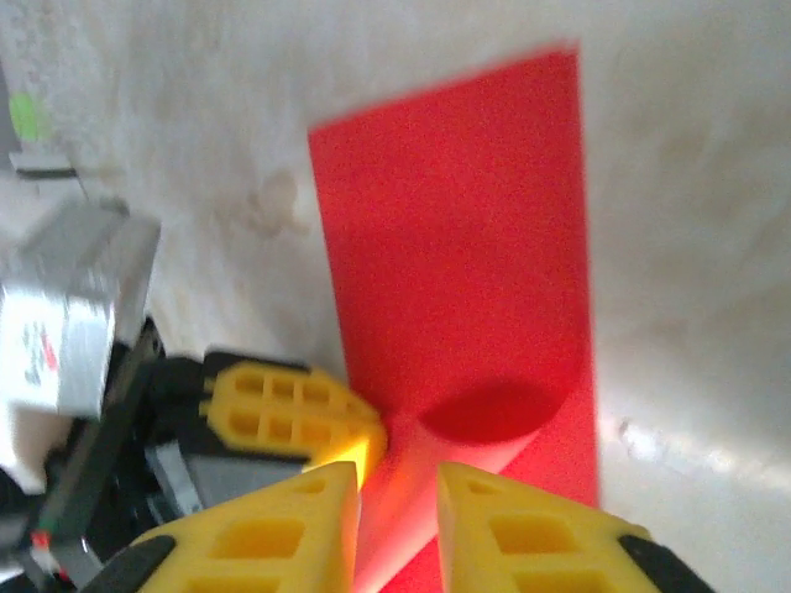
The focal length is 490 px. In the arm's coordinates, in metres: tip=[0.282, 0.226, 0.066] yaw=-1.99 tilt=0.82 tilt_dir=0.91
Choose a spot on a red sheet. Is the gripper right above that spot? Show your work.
Red sheet: pixel (451, 198)
Spot straight below the gripper: (547, 392)
Gap right in the picture ~ -0.033 m
Gap up in the picture ~ 0.050 m
Picture right, in the arm's axes = (cos(yaw), sin(yaw)) = (cos(-1.99), sin(-1.99)) = (-0.407, -0.913)
Picture up, in the arm's axes = (-sin(yaw), cos(yaw)) = (0.913, -0.407)
Move = gap right * picture right + gap up * picture up = -0.033 * (-0.407, -0.913) + 0.050 * (0.913, -0.407) = (0.059, 0.010) m
Target = tip + move = (0.282, 0.226) + (0.059, 0.010) = (0.341, 0.236) m
Length of the move = sqrt(0.059**2 + 0.010**2) = 0.060 m
Lined up (within 0.02 m)? 0.060 >= 0.02, so no
